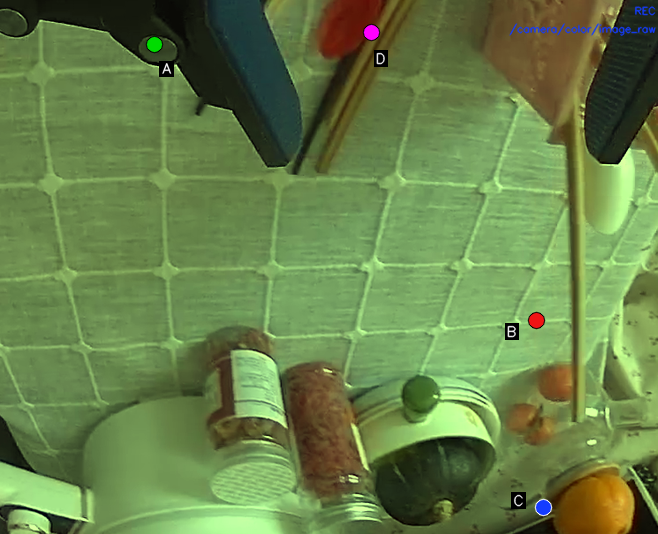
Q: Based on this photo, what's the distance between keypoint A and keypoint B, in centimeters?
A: 45.0 cm
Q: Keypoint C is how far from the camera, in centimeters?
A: 52.5 cm
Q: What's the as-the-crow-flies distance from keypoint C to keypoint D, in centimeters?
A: 51.3 cm
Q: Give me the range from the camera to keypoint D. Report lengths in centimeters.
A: 27.3 cm
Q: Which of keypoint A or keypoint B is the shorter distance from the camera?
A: keypoint A
